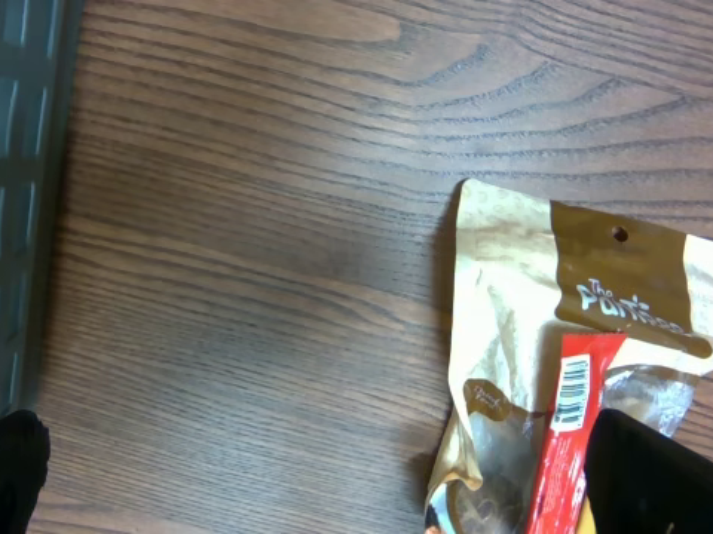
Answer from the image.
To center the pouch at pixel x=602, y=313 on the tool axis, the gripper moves 12cm to the right and 3cm down.
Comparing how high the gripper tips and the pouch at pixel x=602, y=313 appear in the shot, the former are lower.
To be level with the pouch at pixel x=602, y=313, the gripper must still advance 10cm.
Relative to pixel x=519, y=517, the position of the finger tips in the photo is higher.
